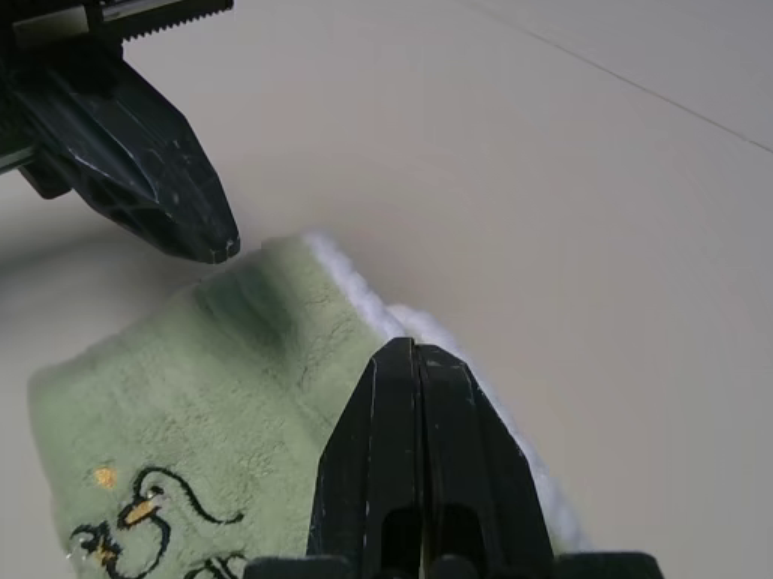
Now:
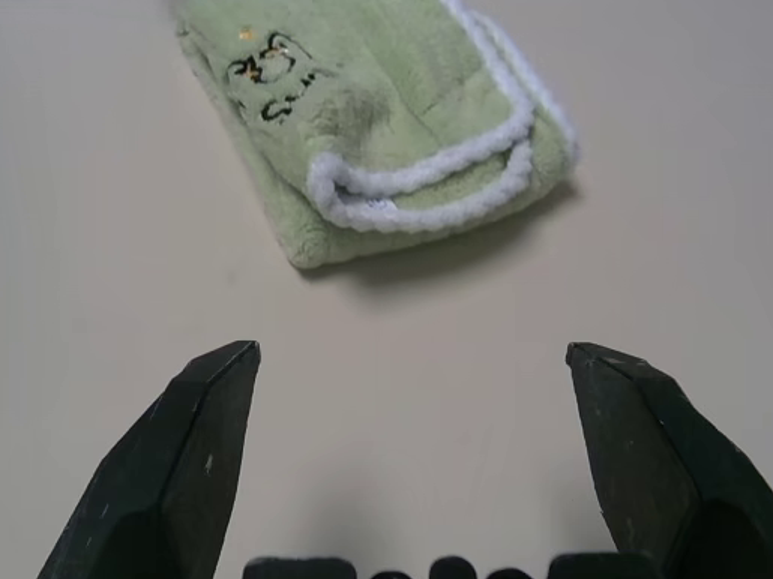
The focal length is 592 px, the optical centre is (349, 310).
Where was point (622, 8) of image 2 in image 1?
[613, 283]
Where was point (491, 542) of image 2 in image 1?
out of view
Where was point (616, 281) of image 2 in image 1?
out of view
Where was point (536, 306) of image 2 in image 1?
out of view
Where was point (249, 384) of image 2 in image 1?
on the gripper
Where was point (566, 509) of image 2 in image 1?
out of view
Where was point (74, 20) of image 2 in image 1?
out of view
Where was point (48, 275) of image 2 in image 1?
out of view
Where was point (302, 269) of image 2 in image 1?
out of view
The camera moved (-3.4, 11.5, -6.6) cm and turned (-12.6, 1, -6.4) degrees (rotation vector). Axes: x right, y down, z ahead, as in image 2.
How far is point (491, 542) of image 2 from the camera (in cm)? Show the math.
Match in image 1: out of view, so can't triangulate
Depth by eye ≈ 17.7 cm
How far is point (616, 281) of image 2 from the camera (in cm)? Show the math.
Match in image 1: out of view, so can't triangulate
Depth by eye ≈ 23.2 cm
